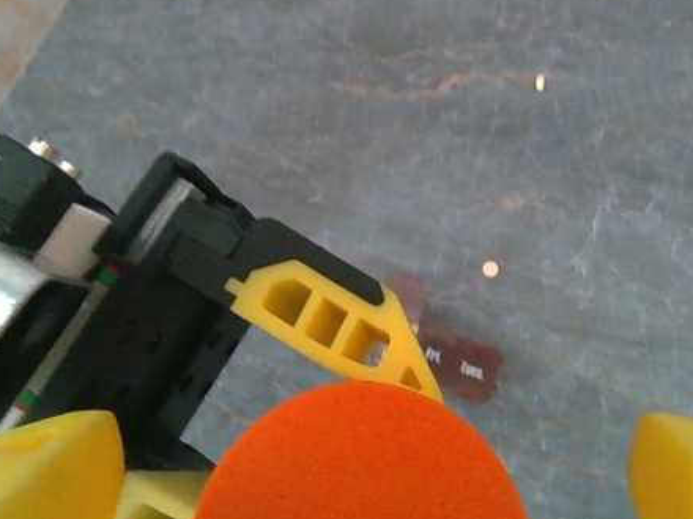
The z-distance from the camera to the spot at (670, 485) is three inches.
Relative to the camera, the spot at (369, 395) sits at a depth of four inches.
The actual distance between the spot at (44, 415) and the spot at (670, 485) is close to five inches.
